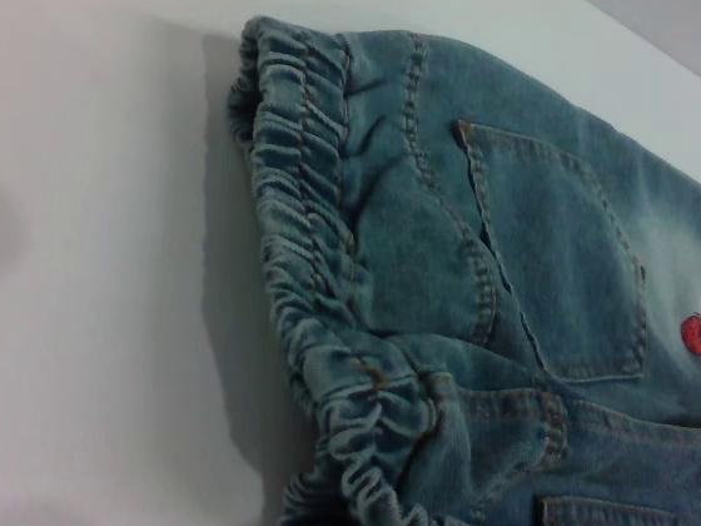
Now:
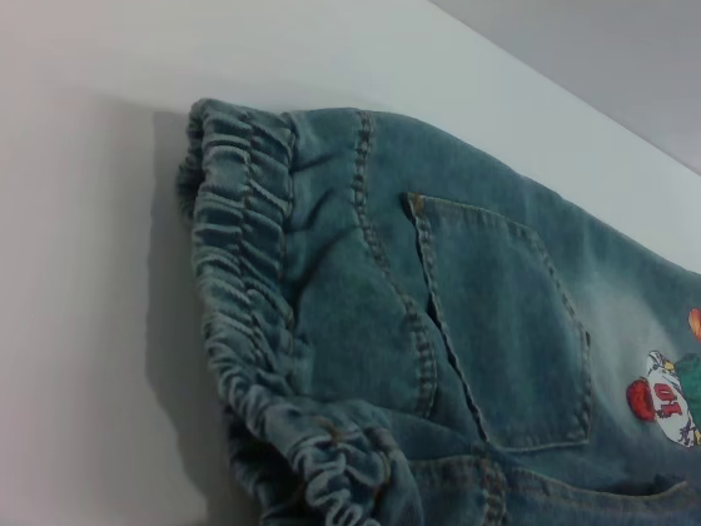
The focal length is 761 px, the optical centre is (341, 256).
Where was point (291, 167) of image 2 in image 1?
[345, 90]
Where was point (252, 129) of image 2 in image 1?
[307, 49]
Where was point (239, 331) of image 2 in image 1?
[299, 255]
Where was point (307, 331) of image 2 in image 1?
[366, 256]
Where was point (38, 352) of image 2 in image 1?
[102, 271]
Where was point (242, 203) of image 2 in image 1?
[300, 125]
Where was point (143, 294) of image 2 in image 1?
[201, 218]
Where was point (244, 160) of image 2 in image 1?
[300, 81]
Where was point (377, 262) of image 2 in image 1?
[430, 189]
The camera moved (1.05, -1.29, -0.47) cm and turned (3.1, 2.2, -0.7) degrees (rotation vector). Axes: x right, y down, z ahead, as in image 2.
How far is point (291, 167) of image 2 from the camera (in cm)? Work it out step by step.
In image 1: (345, 90)
Lens distortion: small
Without the rotation = (345, 90) rotated by (-3.1, -2.2, 0.7) degrees = (318, 132)
Shift in y = 132 - 167 = -35 px
Pixels from centre = 132 - 256 = -124 px
Depth = (focal length × move down - pixels from centre × move ahead) / shift = (761 × (-1.29) - (-124) × (-0.47)) / (-35) = (-981.69 - 58.28) / (-35) = -1039.97 / (-35) = 29.7 cm
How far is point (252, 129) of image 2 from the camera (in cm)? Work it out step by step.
In image 1: (307, 49)
Lens distortion: small
Without the rotation = (307, 49) rotated by (-3.1, -2.2, 0.7) degrees = (281, 92)
Shift in y = 92 - 129 = -37 px
Pixels from centre = 92 - 256 = -164 px
Depth = (focal length × move down - pixels from centre × move ahead) / shift = (761 × (-1.29) - (-164) × (-0.47)) / (-37) = (-981.69 - 77.08) / (-37) = -1058.77 / (-37) = 28.6 cm
